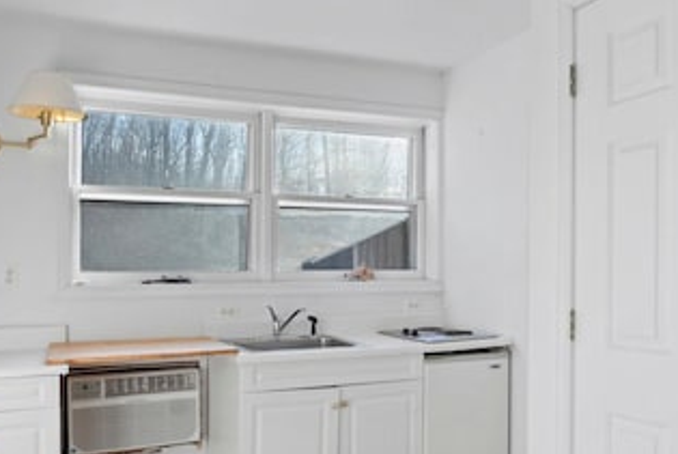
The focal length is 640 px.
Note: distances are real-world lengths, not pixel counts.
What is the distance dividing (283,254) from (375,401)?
103cm

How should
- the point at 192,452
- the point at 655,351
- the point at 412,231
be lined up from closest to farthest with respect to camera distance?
1. the point at 655,351
2. the point at 192,452
3. the point at 412,231

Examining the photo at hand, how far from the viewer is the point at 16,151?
9.76ft

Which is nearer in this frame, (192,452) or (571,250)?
(571,250)

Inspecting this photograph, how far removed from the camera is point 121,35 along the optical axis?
318 cm

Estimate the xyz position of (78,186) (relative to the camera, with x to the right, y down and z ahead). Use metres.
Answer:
(-1.30, -0.20, 3.15)

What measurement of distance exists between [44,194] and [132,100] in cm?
66

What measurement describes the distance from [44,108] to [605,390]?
237cm

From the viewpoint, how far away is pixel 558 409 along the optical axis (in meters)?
2.00

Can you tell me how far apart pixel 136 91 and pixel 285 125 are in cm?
84

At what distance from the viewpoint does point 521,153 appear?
3.28m

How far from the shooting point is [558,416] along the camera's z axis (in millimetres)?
1997

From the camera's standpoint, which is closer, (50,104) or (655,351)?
(655,351)

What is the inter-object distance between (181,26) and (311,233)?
4.25 ft

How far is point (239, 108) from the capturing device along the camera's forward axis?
3.50 metres

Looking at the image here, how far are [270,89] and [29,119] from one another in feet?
3.98

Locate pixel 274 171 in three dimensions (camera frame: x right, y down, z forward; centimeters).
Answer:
(-37, -30, 358)

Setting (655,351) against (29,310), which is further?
(29,310)

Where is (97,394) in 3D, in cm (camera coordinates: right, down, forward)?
(-113, 79, 289)

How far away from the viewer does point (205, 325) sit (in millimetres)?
3269

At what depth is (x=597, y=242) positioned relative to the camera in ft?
6.31

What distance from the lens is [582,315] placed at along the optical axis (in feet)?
6.46

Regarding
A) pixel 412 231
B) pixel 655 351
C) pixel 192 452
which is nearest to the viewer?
pixel 655 351
